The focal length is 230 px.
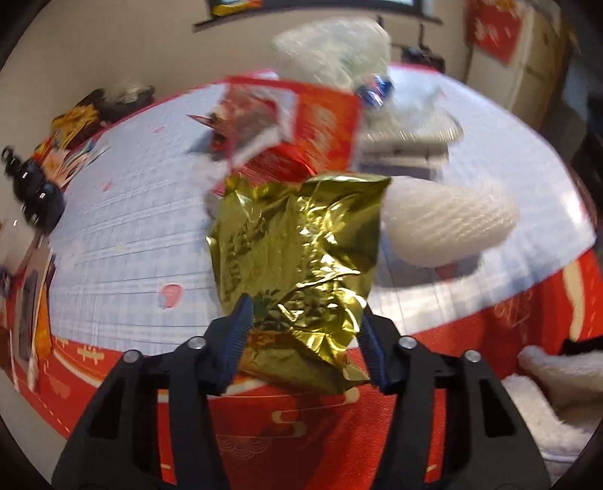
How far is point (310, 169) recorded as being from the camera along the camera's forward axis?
0.538ft

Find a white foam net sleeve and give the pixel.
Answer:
[449,222]

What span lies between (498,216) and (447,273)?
76mm

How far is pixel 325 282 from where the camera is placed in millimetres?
102

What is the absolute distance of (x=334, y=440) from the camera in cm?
12.4

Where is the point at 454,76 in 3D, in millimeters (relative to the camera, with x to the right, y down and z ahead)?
(1233, -1335, 1202)

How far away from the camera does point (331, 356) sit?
0.10 metres

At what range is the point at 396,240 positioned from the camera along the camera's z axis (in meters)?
0.16

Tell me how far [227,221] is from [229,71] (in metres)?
1.32

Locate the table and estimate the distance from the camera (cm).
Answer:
(124, 234), 24.3 cm

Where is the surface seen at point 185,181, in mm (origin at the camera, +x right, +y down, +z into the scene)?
(-156, -81, 278)

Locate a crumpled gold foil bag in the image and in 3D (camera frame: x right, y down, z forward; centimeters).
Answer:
[298,260], at (-0.2, 0.9, 10.7)

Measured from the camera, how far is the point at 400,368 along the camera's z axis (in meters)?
0.07

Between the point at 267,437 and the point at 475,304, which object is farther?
the point at 475,304

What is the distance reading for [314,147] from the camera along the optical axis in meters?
0.16

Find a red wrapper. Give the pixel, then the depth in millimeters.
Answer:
(320, 128), 145 millimeters

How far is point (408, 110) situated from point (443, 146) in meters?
0.07

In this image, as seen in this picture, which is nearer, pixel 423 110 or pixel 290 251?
pixel 290 251

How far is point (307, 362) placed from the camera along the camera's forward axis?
10.9 cm

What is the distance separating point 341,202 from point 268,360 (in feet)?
0.31

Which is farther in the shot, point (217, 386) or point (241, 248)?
point (241, 248)
